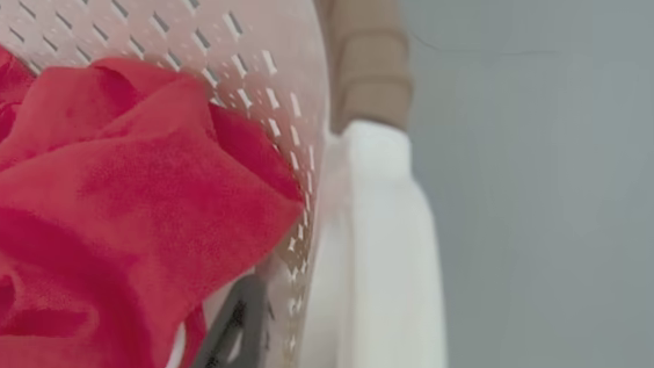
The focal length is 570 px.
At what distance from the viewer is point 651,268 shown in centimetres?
25.2

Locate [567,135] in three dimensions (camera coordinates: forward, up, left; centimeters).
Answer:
(26.2, 2.2, -10.8)

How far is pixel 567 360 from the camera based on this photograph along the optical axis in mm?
249

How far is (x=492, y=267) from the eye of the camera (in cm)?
25.5

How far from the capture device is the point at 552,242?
25.6 centimetres

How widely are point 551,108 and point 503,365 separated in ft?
0.381

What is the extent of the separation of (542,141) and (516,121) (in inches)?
0.56

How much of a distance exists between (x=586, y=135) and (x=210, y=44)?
0.596 ft

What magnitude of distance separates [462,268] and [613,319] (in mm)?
67

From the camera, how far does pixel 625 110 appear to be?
26.2cm

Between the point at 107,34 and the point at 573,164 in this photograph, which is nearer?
the point at 107,34

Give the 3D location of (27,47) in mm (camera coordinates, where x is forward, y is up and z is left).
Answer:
(195, 48, 105)

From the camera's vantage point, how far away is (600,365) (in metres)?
0.248

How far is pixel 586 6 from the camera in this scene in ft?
0.886

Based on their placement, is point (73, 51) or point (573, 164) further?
point (573, 164)

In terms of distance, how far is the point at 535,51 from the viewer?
268 millimetres

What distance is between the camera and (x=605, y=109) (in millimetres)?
263

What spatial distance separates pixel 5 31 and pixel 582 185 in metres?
0.241

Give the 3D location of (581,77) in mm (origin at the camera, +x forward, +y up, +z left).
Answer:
(266, 48, -116)

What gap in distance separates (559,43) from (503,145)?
0.180 feet
